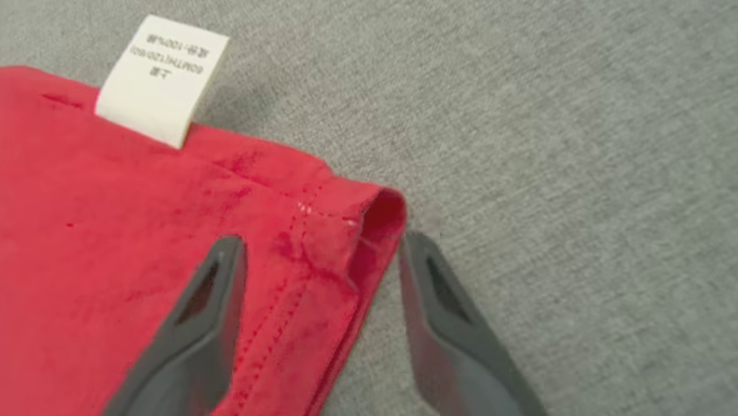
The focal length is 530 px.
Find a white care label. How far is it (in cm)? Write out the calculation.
Position in the image: (165, 67)
Edge pixels: (135, 130), (183, 24)
Apparent span = sqrt((183 - 135)^2 + (130 - 24)^2) = 116 px
Physical span: about 3.1 cm
Distance = focal length * physical span / apparent span = 530 * 3.1 / 116 = 14.2 cm
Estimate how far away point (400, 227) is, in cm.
11.8
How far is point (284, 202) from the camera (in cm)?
12.9
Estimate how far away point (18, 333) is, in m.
0.139
